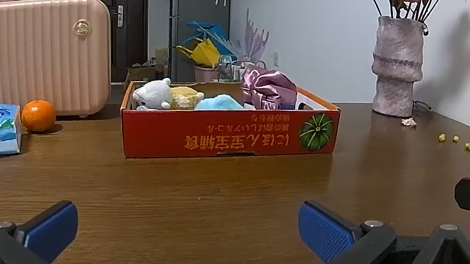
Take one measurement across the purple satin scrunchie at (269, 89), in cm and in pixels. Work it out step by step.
Physical size ≈ 9.5 cm
Edges: (241, 84), (297, 95)
Size in the image = √((297 - 241)² + (95 - 84)²) = 57 px
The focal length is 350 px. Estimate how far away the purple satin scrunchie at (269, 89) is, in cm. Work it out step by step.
Distance from the camera = focal length · physical size / size in the image = 350 · 9.5 / 57 = 58.3 cm
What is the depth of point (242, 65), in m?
2.243
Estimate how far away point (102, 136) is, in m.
0.574
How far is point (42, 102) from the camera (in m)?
0.588
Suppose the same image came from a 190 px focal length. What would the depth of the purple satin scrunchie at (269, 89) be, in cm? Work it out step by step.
Distance from the camera = focal length · physical size / size in the image = 190 · 9.5 / 57 = 31.7 cm
